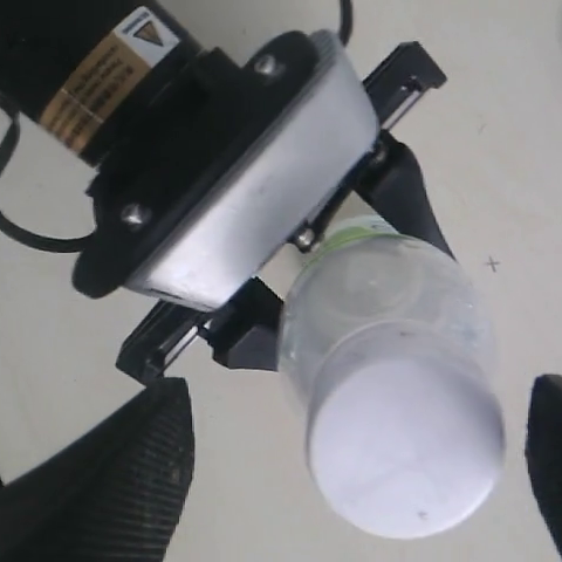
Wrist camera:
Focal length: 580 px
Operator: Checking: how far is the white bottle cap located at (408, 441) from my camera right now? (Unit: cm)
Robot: 11.7
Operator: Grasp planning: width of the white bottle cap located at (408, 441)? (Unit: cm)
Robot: 4.0
